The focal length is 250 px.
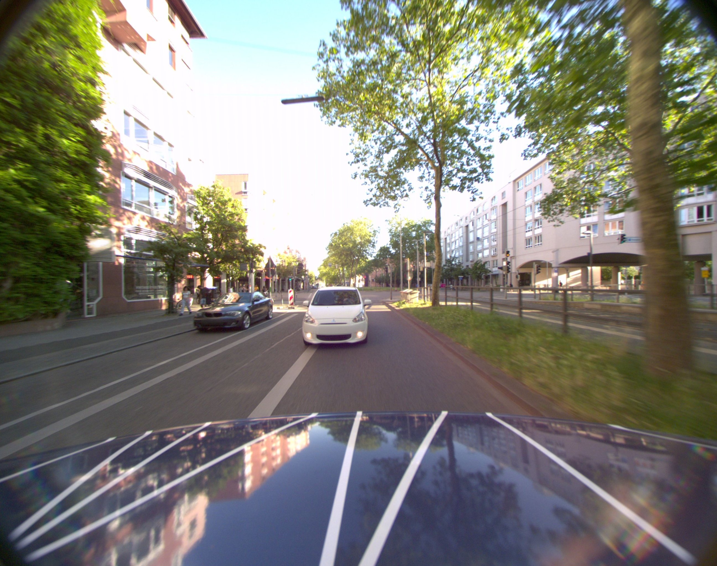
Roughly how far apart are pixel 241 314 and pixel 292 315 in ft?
16.6

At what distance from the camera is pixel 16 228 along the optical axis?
27.1ft

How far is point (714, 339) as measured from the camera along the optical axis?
21.8 ft

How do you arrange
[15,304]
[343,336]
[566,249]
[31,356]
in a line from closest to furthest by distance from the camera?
[343,336] < [31,356] < [15,304] < [566,249]

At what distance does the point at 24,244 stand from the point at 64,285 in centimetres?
174

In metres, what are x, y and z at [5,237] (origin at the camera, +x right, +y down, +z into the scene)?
(-10.89, -1.49, 7.74)

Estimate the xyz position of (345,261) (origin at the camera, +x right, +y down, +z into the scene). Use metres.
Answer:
(-3.96, -6.55, 66.69)

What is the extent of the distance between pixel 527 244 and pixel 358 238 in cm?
3532

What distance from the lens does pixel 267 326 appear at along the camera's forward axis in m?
10.5

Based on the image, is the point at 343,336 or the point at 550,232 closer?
the point at 343,336

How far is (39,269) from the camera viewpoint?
8755 mm

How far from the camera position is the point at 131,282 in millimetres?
21690

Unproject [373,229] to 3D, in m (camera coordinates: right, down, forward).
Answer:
(3.21, -13.72, 61.49)

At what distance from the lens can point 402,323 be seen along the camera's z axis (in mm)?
10014

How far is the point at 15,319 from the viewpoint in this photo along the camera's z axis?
8124 mm

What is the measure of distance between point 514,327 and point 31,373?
10690 millimetres

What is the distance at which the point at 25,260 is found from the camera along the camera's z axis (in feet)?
27.1

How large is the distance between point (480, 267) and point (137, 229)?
5287 cm

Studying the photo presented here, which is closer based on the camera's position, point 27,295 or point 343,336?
point 343,336

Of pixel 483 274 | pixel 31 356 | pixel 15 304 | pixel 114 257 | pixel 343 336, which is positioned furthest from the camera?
pixel 483 274

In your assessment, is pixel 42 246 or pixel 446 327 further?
pixel 42 246

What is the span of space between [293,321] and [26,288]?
8740 mm

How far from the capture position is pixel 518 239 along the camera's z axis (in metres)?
45.9
